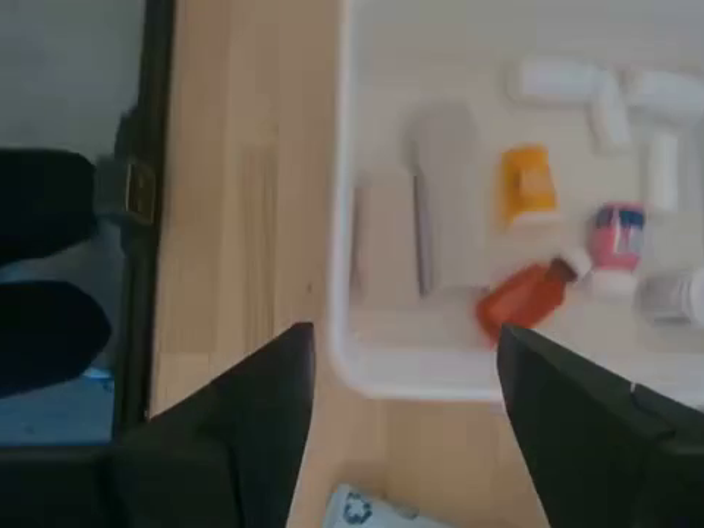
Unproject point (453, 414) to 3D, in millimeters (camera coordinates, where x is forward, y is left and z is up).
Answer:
(397, -86, -126)

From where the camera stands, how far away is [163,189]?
410mm

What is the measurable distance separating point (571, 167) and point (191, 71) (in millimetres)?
350

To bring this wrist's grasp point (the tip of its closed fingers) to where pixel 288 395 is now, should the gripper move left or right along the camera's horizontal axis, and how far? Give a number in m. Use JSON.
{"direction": "left", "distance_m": 0.026}

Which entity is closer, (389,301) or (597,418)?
(597,418)

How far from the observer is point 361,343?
1.308ft

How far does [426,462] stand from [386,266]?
6.54 inches

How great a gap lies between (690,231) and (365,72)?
1.073 feet

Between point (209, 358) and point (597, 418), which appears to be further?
point (209, 358)

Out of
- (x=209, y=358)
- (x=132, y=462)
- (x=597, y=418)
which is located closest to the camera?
(x=132, y=462)

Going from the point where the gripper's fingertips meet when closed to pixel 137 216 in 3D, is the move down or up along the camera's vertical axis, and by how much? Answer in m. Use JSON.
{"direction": "up", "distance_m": 0.055}

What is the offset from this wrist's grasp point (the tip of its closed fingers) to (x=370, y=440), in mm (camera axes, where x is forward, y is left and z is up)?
(283, 0, -127)

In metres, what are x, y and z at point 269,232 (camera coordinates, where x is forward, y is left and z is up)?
(0.408, 0.070, 0.027)

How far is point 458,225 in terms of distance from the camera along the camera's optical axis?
41.2 centimetres

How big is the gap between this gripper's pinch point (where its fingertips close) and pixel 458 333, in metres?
0.31

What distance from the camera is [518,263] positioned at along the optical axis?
41.1 centimetres

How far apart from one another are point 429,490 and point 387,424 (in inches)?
2.49

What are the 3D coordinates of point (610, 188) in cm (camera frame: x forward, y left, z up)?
(42.2, -23.6, 6.9)

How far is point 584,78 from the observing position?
1.429 feet

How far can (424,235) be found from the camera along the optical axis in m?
0.41

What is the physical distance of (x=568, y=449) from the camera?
72mm

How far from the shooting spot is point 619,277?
397 mm

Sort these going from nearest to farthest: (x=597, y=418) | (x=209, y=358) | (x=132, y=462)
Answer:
(x=132, y=462)
(x=597, y=418)
(x=209, y=358)

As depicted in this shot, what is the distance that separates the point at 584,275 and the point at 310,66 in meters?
0.30

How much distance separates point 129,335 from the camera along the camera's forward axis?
39.1cm

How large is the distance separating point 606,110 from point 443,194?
0.18m

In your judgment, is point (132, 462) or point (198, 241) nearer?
point (132, 462)
